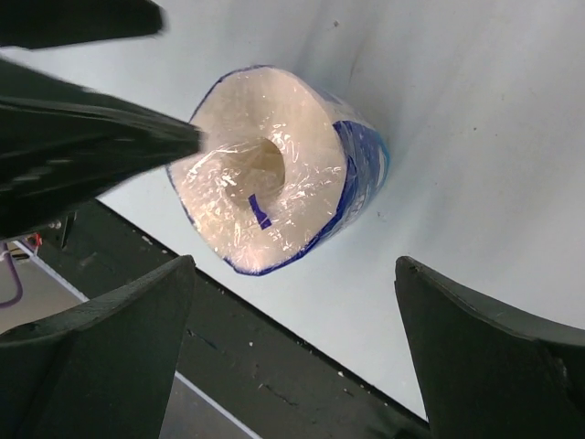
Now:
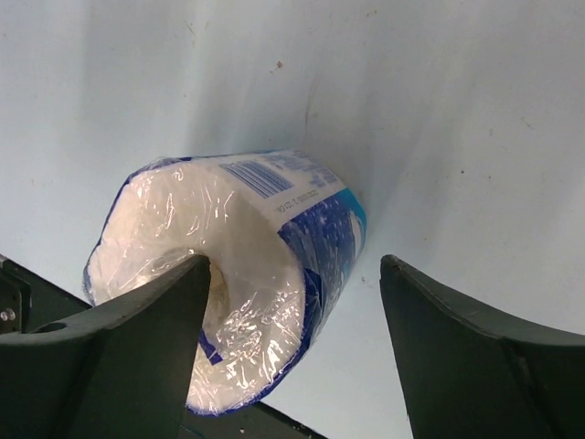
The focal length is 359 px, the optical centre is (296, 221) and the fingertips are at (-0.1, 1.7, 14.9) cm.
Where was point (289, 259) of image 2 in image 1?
[339, 146]
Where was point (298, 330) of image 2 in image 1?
[335, 204]
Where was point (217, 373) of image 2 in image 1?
[264, 236]
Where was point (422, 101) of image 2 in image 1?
[450, 67]
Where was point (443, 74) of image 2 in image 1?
[471, 45]
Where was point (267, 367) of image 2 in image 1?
[306, 230]
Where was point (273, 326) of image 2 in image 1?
[317, 197]
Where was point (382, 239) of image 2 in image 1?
[400, 180]
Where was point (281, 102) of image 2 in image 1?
[332, 56]
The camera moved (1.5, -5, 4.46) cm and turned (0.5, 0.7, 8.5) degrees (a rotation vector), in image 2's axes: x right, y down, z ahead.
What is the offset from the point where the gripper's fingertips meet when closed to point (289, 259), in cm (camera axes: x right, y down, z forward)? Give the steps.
Same point in image 1: (339, 146)
Lens distortion: small
Corrected for the turn = (339, 146) rotated by (-0.5, -0.7, -8.5) degrees = (323, 144)
Disparity in y = 144 - 259 = -115 px
Pixels from centre = 144 - 221 = -77 px
Depth = (focal length * move down - pixels from centre * move ahead) / disparity = (359 * (-5) - (-77) * 4.46) / (-115) = (-1795 - (-343.42)) / (-115) = -1451.58 / (-115) = 12.6 cm
Right of the camera = (x - centre x) * depth / focal length = (289 - 296) * 12.6 / 359 = -0.2 cm
Down from the camera = (y - centre y) * depth / focal length = (259 - 221) * 12.6 / 359 = 1.3 cm
Offset = (right, down, depth) - fingertips = (-0.2, 1.3, 12.6) - (-0.1, 1.7, 14.9) = (-0.1, -0.4, -2.3) cm
Is that point where the fingertips would close? no
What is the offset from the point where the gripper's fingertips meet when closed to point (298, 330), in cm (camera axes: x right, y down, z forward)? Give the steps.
Same point in image 1: (335, 204)
Lens distortion: small
Corrected for the turn = (335, 204) rotated by (-0.5, -0.7, -8.5) degrees = (328, 202)
Disparity in y = 202 - 330 = -128 px
Pixels from centre = 202 - 221 = -19 px
Depth = (focal length * move down - pixels from centre * move ahead) / disparity = (359 * (-5) - (-19) * 4.46) / (-128) = (-1795 - (-84.74)) / (-128) = -1710.26 / (-128) = 13.4 cm
Right of the camera = (x - centre x) * depth / focal length = (298 - 296) * 13.4 / 359 = 0.1 cm
Down from the camera = (y - centre y) * depth / focal length = (330 - 221) * 13.4 / 359 = 4.1 cm
Offset = (right, down, depth) - fingertips = (0.1, 4.1, 13.4) - (-0.1, 1.7, 14.9) = (0.2, 2.4, -1.5) cm
Is that point where the fingertips would close? maybe
